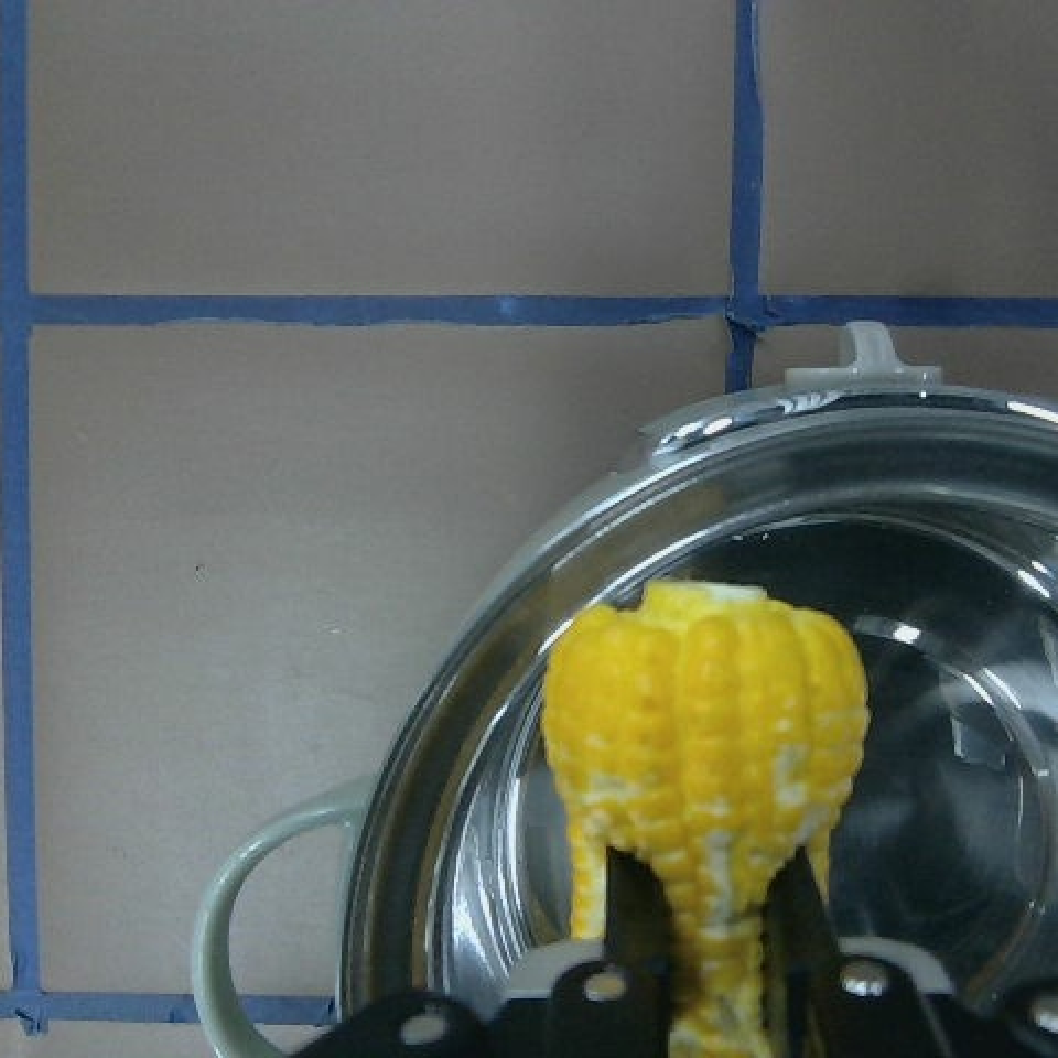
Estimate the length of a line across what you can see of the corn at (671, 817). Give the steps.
Real size ≈ 3.7 cm
Edge pixels: (567, 811), (829, 828)
Size in pixels = √((829 - 567)² + (828 - 811)²) = 263 px
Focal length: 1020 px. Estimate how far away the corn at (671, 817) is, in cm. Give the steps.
Depth = focal length × real size / size in pixels = 1020 × 3.7 / 263 = 14.3 cm
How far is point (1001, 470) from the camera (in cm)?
21.2
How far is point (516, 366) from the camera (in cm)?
33.9
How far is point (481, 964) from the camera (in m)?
0.24
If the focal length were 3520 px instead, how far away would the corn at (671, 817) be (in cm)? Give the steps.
Depth = focal length × real size / size in pixels = 3520 × 3.7 / 263 = 49.5 cm
